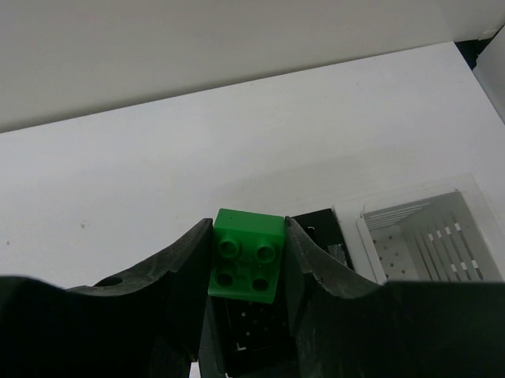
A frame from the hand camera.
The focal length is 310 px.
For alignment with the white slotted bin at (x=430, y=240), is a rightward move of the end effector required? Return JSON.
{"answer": true}
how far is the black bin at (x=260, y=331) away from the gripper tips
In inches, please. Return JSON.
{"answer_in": 3.5}
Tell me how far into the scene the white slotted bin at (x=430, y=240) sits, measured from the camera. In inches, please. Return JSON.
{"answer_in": 10.5}
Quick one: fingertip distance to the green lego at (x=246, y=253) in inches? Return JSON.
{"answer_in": 0.6}
